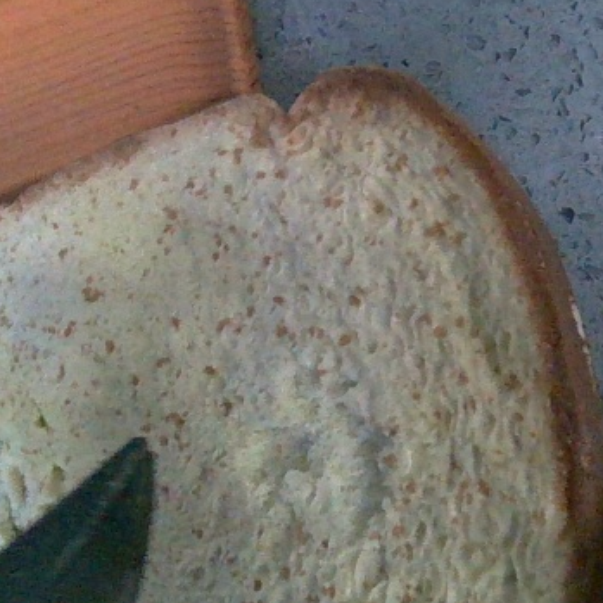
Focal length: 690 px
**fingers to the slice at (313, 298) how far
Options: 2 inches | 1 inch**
1 inch

